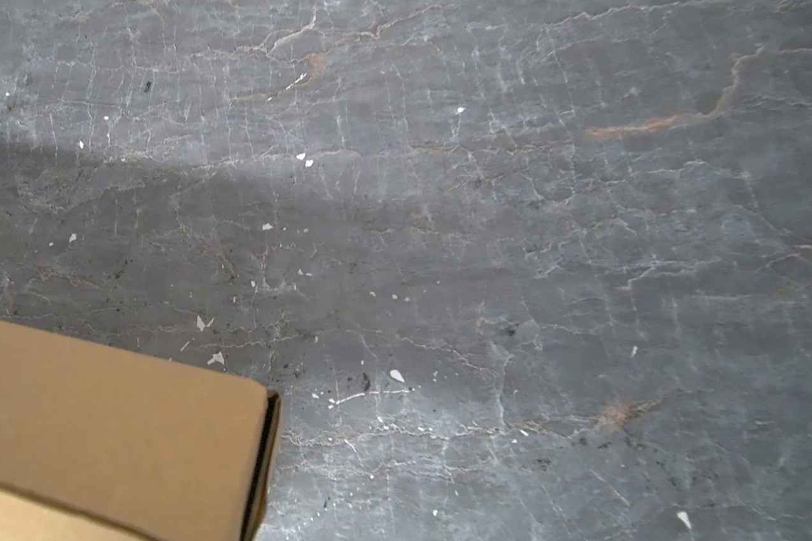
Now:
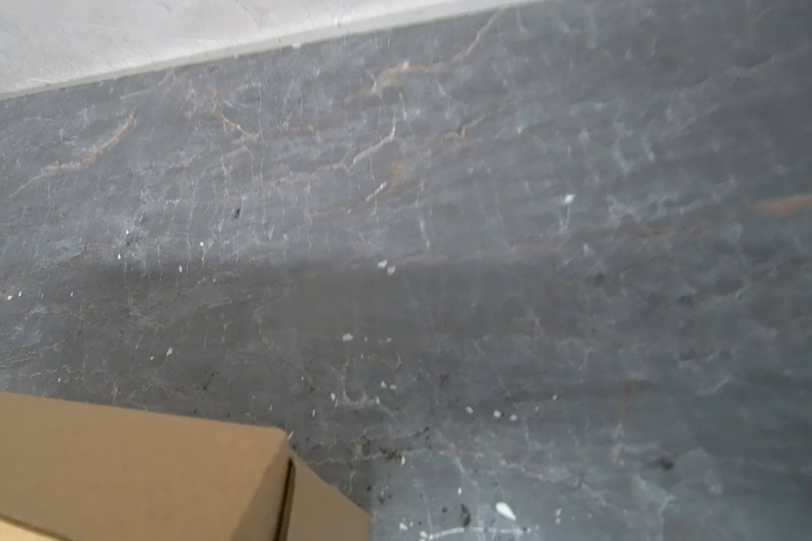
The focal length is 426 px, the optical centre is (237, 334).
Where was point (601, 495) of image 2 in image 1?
[466, 358]
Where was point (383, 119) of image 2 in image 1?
[304, 5]
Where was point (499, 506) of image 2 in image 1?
[392, 372]
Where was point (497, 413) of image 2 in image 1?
[394, 296]
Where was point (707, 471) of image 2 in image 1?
[535, 335]
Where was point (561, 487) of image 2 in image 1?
[438, 354]
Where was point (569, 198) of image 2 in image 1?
[461, 110]
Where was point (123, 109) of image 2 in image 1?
out of view
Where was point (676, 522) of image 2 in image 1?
[512, 374]
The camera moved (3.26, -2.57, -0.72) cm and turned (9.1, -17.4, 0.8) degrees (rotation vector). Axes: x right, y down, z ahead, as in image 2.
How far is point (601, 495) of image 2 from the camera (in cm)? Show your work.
In image 1: (466, 358)
Lens distortion: small, but non-square pixels can throw off triangulation
Depth by eye ≈ 20.9 cm
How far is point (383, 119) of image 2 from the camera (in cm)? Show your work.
In image 1: (304, 5)
Lens distortion: small, but non-square pixels can throw off triangulation
Depth by eye ≈ 33.2 cm
